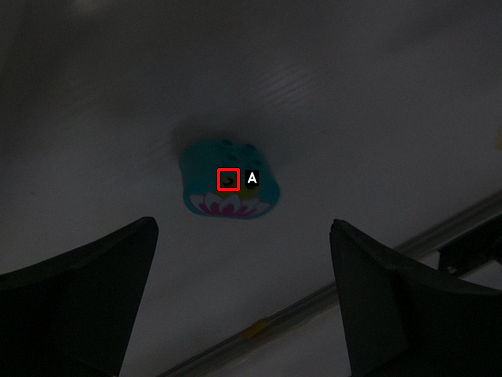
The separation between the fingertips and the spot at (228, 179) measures 4.6 cm.
